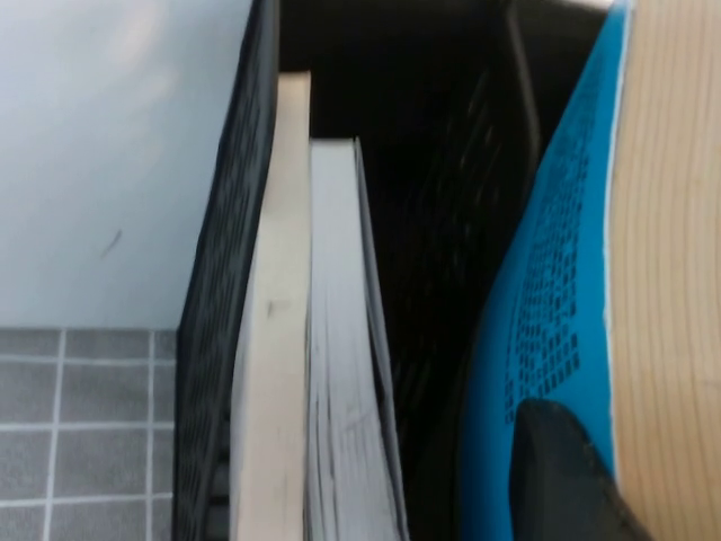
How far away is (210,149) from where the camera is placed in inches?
12.44

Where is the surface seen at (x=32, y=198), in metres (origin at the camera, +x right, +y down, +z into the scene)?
(-0.154, -0.038, 0.325)

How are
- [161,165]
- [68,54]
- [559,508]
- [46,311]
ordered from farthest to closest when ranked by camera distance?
[46,311], [161,165], [68,54], [559,508]

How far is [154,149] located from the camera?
1.021 ft

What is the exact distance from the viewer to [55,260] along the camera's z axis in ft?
1.21

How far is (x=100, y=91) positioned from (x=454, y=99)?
0.472 ft

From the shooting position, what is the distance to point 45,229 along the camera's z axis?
345 millimetres

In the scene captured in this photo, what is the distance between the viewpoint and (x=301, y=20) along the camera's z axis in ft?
0.80

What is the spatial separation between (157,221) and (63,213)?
1.74 inches

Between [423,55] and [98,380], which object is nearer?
[423,55]

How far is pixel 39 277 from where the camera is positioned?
0.38 metres

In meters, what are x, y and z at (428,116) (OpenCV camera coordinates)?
(0.030, -0.068, 0.284)

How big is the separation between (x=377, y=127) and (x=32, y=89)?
0.14 m

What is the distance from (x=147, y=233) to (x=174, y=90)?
0.326 ft

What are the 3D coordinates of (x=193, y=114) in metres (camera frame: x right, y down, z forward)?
(-0.071, -0.072, 0.297)

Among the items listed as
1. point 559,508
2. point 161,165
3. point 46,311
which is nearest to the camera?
point 559,508

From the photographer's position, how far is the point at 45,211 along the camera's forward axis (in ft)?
1.10

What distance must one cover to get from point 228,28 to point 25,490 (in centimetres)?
27.1

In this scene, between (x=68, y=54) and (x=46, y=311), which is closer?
(x=68, y=54)

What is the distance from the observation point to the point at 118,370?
431 millimetres

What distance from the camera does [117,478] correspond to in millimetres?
393

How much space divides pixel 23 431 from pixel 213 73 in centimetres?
24.1

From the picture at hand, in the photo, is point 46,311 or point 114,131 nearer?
point 114,131
